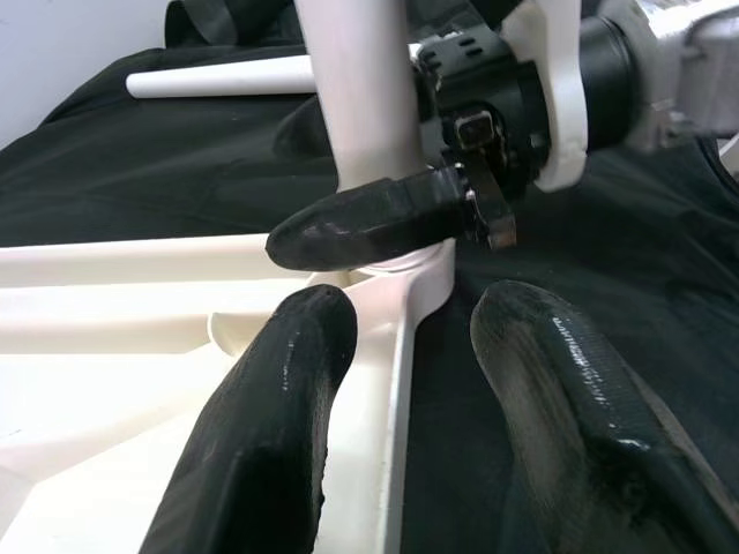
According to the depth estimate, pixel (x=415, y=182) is 15.9 cm from the camera.
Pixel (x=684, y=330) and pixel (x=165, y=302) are 24.8 cm apart.
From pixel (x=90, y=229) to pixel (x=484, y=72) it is 33.1 cm.
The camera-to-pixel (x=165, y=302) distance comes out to 22.6 cm.
